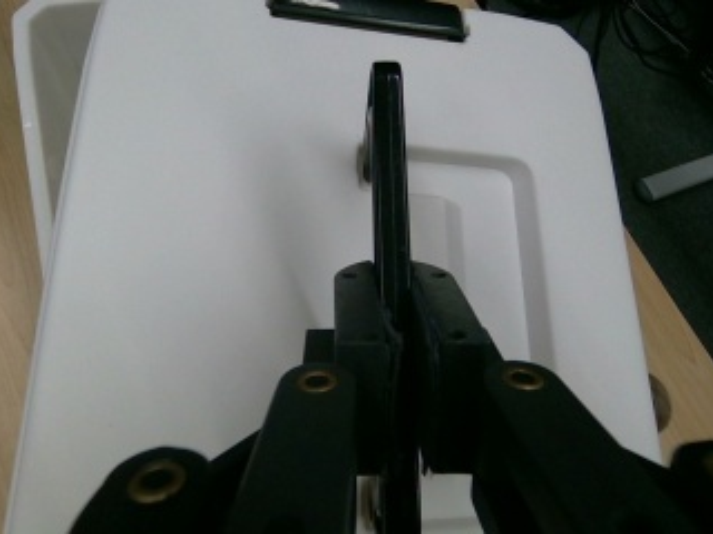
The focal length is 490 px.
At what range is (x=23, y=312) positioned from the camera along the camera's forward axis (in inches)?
12.25

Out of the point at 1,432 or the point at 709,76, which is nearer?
the point at 1,432

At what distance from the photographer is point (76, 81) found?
27.7 centimetres

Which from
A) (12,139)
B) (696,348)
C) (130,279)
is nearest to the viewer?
(130,279)

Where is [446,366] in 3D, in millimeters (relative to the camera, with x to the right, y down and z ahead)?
(14, 15, 76)

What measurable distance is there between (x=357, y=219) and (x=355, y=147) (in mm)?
27

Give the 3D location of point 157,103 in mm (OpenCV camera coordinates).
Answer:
(-69, -56, 165)

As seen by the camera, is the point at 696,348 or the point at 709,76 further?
the point at 709,76

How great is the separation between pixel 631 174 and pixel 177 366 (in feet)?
4.859

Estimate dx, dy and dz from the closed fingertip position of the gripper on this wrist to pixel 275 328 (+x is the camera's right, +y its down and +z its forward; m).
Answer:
(-0.032, 0.013, 0.038)

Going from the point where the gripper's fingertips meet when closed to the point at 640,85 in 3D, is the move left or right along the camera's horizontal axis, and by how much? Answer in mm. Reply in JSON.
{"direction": "right", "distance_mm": 852}

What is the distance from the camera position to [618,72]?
1466 millimetres

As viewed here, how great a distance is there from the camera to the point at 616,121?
1398 millimetres

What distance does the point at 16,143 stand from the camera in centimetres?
34.8

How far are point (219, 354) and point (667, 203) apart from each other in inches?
59.27

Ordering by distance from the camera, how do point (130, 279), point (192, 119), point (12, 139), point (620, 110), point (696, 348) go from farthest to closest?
1. point (620, 110)
2. point (696, 348)
3. point (12, 139)
4. point (192, 119)
5. point (130, 279)

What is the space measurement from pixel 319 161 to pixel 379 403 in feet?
0.374

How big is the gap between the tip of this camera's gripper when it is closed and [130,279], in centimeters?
7.8

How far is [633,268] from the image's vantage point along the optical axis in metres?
0.432

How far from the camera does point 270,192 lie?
166 mm

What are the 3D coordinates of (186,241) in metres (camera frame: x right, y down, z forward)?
(-0.054, -0.008, 0.152)

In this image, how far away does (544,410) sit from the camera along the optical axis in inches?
2.50

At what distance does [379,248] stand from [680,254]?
4.795 feet

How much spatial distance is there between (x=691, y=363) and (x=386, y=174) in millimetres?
422

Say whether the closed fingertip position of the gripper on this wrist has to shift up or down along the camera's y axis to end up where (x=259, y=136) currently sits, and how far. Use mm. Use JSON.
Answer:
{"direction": "up", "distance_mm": 52}

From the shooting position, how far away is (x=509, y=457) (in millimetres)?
62

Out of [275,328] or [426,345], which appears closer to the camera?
[426,345]
